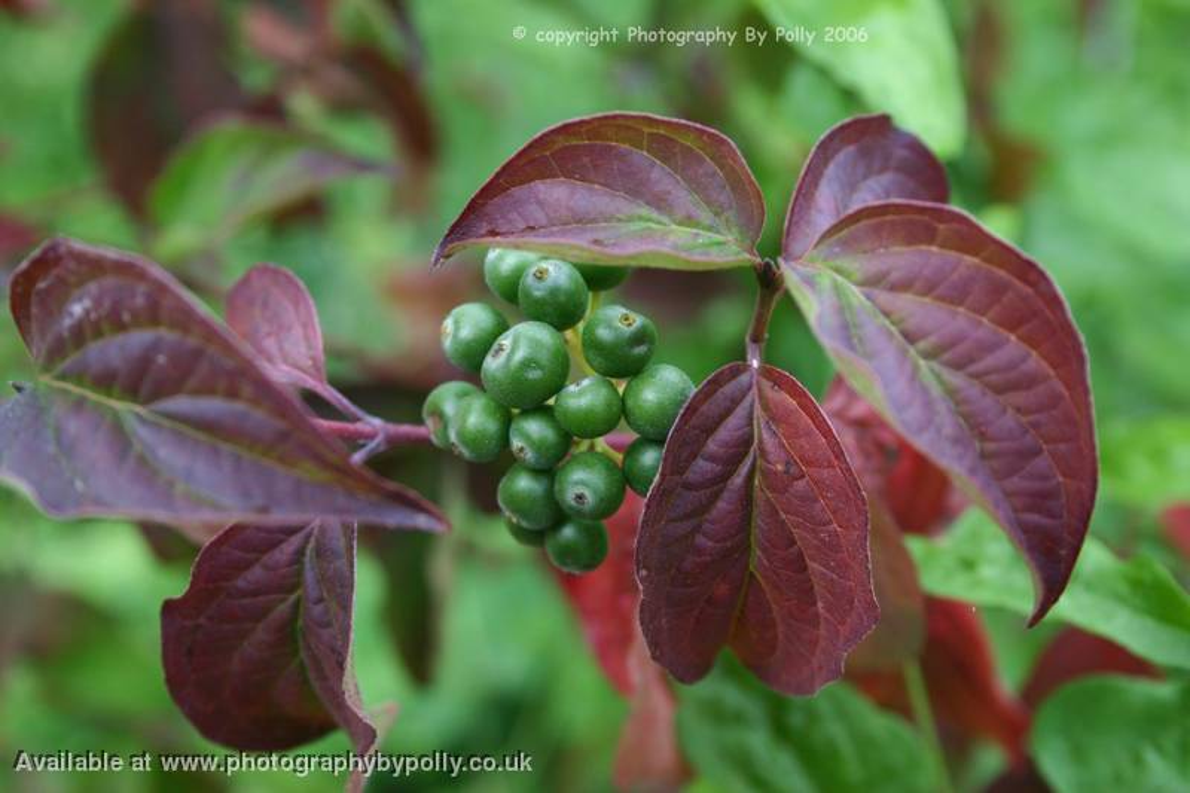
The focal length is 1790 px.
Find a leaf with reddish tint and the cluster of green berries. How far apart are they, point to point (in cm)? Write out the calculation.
Leaf with reddish tint: at (963, 365), depth ≈ 11.3 cm
Cluster of green berries: at (557, 406), depth ≈ 12.2 cm
Difference in the image plane ≈ 2.6 cm
Depth difference = 12.2 - 11.3 = 0.9 cm
Straight-line distance = sqrt(difference in the image plane^2 + depth difference^2) = sqrt(2.6^2 + 0.9^2) = 2.8 cm
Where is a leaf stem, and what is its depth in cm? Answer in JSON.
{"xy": [374, 435], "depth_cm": 12.9}
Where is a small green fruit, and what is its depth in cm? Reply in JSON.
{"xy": [525, 365], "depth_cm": 12.1}
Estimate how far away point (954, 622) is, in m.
0.154
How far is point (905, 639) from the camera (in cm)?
13.9
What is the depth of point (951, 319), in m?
0.114
